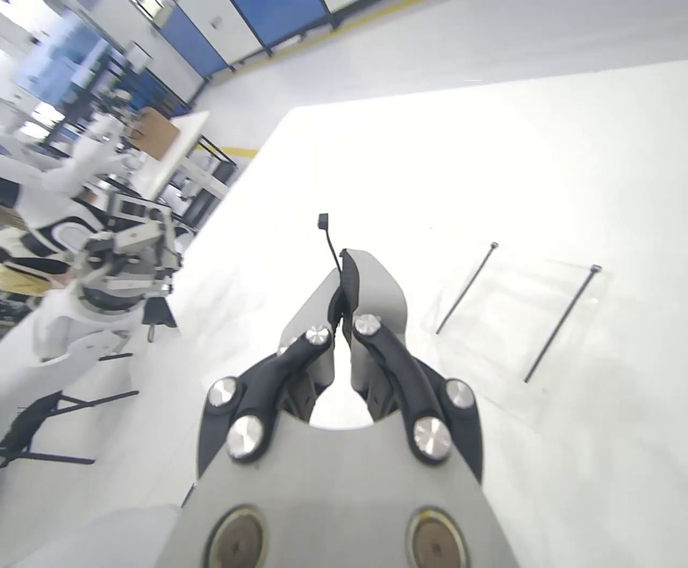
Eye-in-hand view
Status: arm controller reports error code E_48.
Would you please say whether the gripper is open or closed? The gripper is closed, with its fingertips pinched together.
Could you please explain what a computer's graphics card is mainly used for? A graphics card is mainly used to render images and video for display on a screen.
Depth ordering question: the spot at (434, 106) in front of the spot at (455, 83) relative to the camera? Answer yes or no. Yes
From this vantage point, how far off is the spot at (564, 101)? [cm] Round it. Tell me briefly. Looks like 26 centimeters.
The white table at (484, 160) closer than 10 centimeters to the lens? Answer yes or no. No
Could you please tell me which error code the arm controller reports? The arm controller reports error code E_48.
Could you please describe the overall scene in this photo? A grey and black gripper reaches over a white tabletop, holding a thin black item that looks like a cable tie, with similar thin black items lying to the right. On the left there is white robotic equipment, and in the background there are blue and white cabinets along a pale floor.
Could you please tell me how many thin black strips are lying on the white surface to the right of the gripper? There are two thin black strips lying to the right of the gripper.
